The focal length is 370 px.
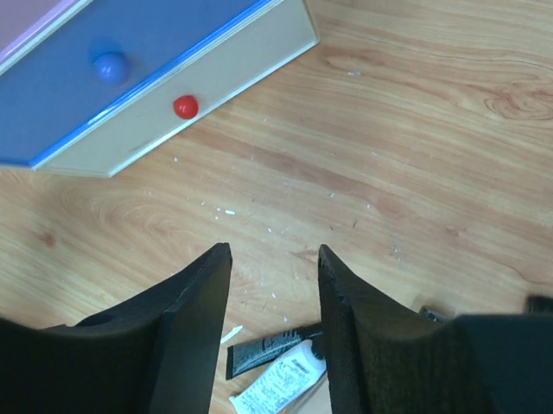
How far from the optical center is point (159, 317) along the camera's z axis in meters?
0.076

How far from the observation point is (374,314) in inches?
3.07

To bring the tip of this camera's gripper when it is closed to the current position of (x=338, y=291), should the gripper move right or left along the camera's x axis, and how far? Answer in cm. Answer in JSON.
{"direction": "right", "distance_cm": 1.8}

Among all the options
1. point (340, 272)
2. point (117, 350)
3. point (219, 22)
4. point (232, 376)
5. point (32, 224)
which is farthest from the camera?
point (32, 224)

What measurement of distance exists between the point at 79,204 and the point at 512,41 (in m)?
0.393

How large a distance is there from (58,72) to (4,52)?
29 mm

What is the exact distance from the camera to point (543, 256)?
0.832 feet

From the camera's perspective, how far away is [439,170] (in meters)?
0.273

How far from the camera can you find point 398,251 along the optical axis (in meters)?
0.281

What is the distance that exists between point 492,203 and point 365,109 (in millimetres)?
116

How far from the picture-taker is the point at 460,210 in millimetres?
269

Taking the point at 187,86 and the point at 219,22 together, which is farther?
the point at 187,86

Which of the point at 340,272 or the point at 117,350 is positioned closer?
the point at 117,350

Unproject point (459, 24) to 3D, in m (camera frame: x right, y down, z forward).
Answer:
(0.136, -0.136, 0.269)

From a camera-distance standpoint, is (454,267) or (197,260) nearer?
(197,260)

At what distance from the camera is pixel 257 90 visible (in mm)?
313

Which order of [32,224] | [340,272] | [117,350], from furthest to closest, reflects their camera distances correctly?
[32,224] → [340,272] → [117,350]

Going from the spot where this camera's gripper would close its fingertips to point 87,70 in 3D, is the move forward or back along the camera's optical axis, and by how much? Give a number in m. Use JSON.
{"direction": "forward", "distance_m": 0.060}

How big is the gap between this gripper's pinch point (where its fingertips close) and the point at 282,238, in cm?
15.8

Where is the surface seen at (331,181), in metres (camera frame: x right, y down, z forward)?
(0.044, -0.020, 0.296)

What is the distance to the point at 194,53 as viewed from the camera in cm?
23.4

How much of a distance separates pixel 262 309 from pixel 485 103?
23.4 cm

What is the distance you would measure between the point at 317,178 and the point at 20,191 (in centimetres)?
30.9

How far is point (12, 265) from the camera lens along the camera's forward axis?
0.387 m

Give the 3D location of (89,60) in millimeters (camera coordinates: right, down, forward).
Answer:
(-102, -80, 203)

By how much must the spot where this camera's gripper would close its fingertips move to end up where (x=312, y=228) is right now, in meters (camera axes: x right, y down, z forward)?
(0.032, -0.002, 0.151)

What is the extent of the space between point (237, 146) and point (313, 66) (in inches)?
3.56
